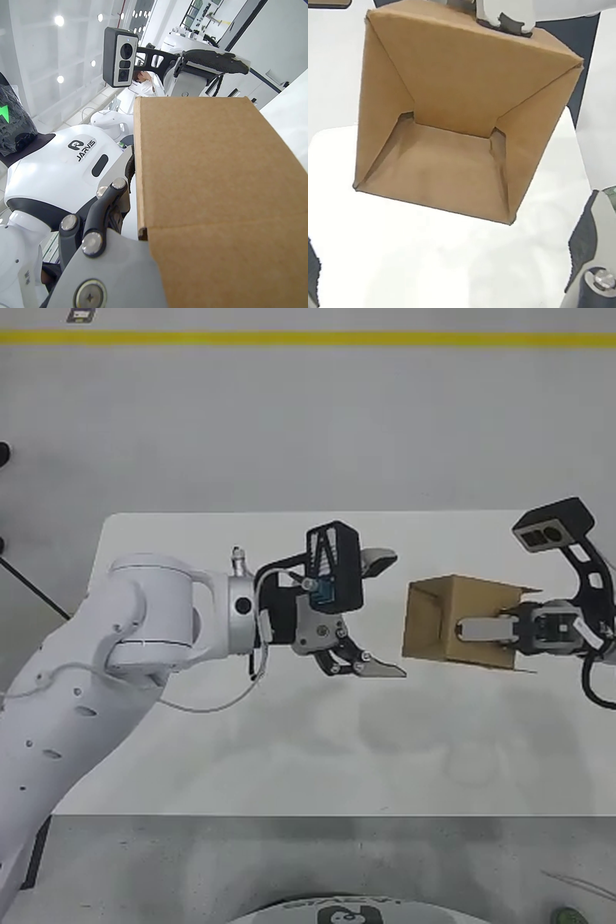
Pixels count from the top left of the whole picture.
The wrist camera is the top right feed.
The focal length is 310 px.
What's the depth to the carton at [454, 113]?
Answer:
13.5 centimetres from the camera.
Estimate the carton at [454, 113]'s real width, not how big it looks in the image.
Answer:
Approximately 7.8 centimetres.
